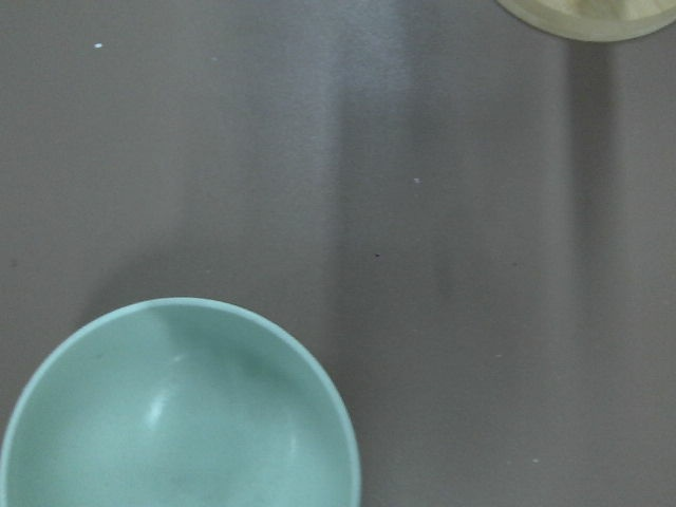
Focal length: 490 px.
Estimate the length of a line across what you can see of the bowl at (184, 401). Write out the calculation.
Actual span ≈ 12.3 cm
Opposite edges: (18, 402), (341, 402)
Apparent span = 341 - 18 = 323 px
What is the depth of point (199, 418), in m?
0.23
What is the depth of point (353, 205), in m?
0.24
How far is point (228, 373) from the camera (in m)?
0.23
